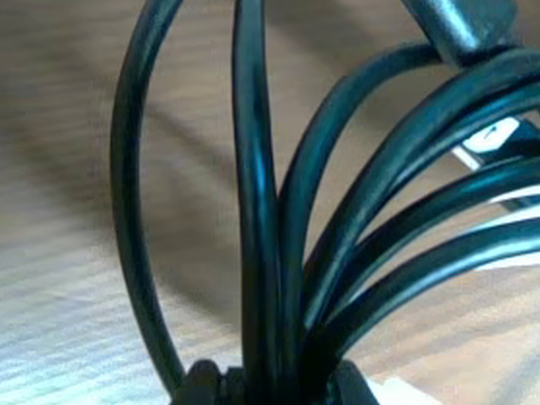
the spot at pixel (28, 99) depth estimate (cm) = 19.8
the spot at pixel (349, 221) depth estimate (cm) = 10.1
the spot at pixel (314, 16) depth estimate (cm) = 24.6
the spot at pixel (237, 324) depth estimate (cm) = 22.5
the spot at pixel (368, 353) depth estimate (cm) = 24.9
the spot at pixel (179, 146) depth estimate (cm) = 21.9
